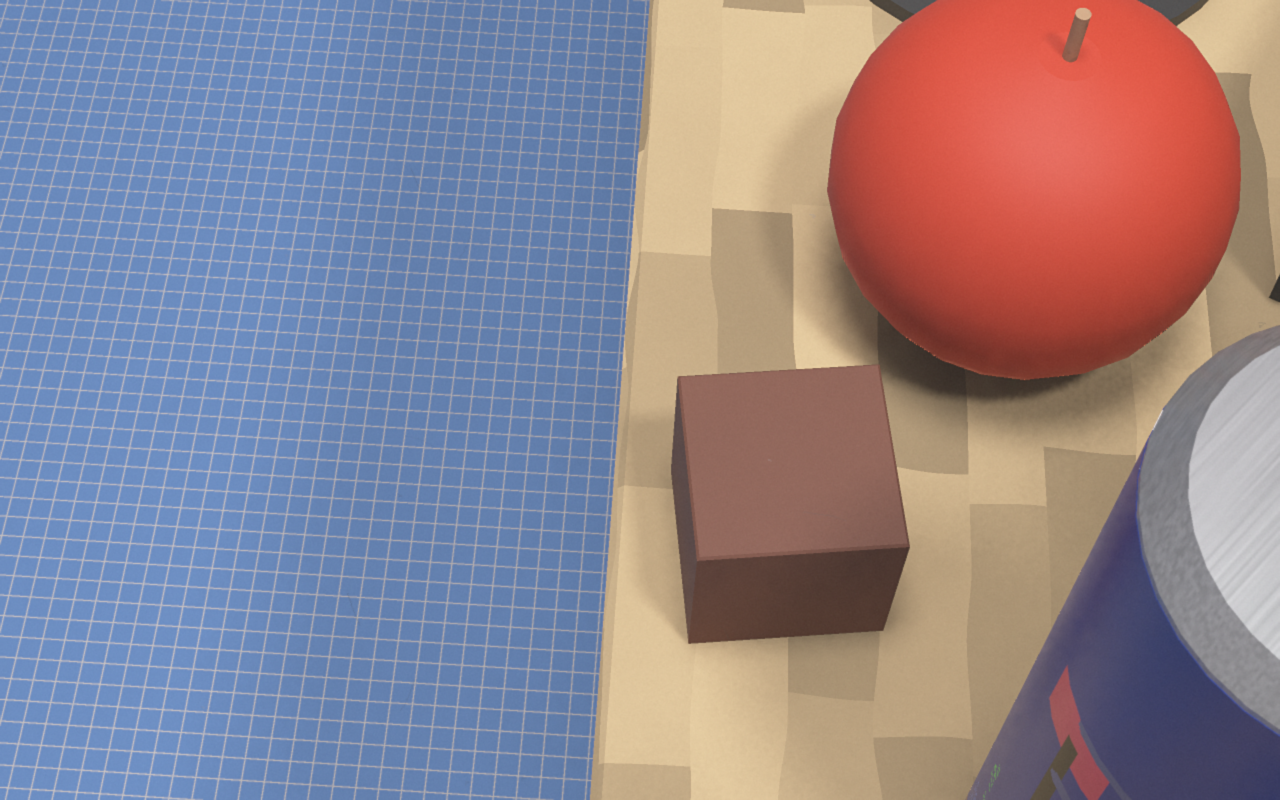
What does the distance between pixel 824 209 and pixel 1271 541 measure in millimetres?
193

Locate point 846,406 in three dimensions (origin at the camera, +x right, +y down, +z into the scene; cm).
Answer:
(3.4, 0.1, 31.5)

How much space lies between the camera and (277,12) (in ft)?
4.92

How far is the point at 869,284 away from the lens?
0.33 meters

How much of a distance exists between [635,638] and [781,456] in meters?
0.04

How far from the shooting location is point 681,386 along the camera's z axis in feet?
1.04

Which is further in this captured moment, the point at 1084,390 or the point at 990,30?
the point at 1084,390

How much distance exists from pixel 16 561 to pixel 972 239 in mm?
1061

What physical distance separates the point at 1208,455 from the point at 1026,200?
0.382 ft

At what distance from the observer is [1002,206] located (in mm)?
309

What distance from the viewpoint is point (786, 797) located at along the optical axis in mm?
317

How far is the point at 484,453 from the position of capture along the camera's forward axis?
130.7cm

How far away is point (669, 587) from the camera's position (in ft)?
1.10

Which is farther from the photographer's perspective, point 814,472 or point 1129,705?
point 814,472

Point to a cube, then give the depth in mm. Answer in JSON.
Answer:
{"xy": [786, 503], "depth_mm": 306}

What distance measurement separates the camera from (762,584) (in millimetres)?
311

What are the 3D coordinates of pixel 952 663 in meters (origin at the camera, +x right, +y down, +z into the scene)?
(0.053, 0.045, 0.329)

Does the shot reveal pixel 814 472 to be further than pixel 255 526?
No
